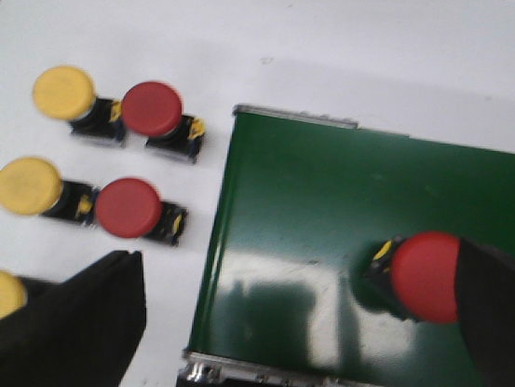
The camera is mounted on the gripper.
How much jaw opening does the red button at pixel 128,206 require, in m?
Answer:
The width across the red button at pixel 128,206 works out to 0.038 m.
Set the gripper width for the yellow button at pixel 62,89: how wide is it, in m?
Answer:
To fit around the yellow button at pixel 62,89, the fingers should spread 0.037 m.
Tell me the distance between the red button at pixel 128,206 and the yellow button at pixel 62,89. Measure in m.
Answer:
The Euclidean distance from the red button at pixel 128,206 to the yellow button at pixel 62,89 measures 0.088 m.
